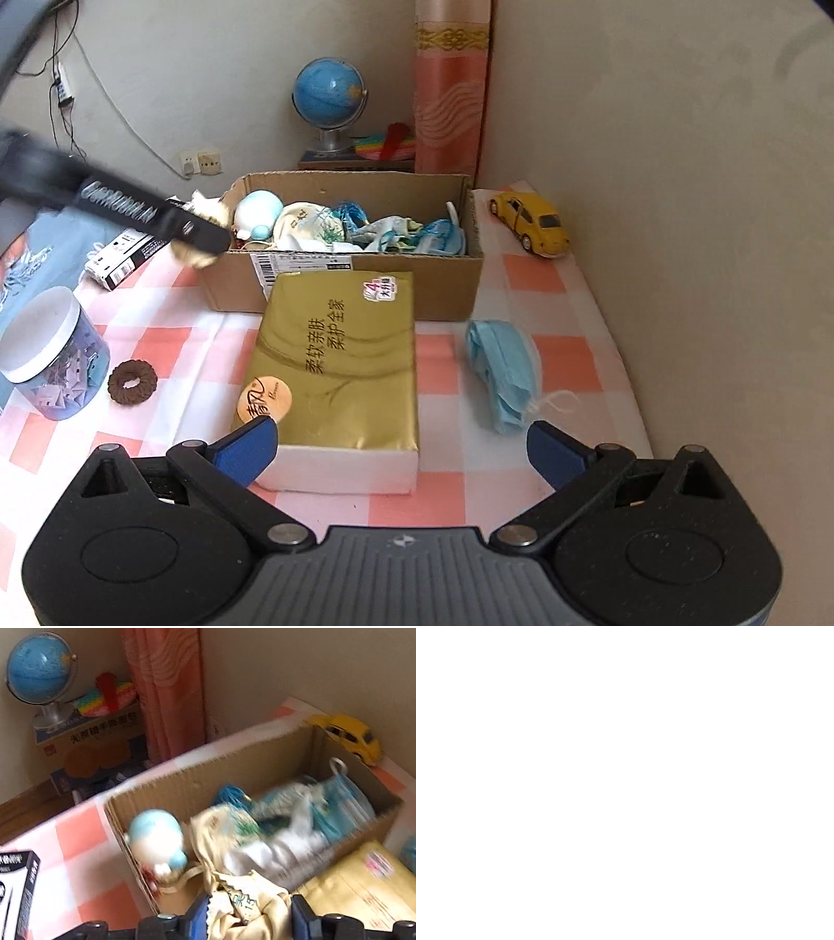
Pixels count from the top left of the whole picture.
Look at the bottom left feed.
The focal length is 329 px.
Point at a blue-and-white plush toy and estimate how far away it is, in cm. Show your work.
Pixel: (158, 840)
Edge pixels: (143, 811), (173, 880)
Span in pixels = √((173 − 143)² + (880 − 811)²) = 75 px
Physical span ≈ 6.1 cm
Depth = focal length × physical span ÷ span in pixels = 329 × 6.1 ÷ 75 = 26.8 cm
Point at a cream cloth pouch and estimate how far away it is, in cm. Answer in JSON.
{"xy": [250, 919], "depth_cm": 14.1}
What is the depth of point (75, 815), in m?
0.341
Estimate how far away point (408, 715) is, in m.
0.361
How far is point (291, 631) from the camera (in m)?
0.458
